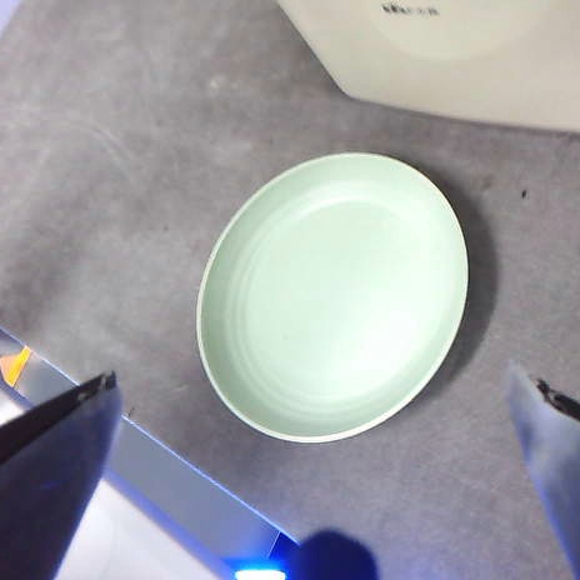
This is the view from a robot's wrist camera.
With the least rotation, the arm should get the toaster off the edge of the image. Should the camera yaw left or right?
Left
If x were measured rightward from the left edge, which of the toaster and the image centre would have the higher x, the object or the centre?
The object
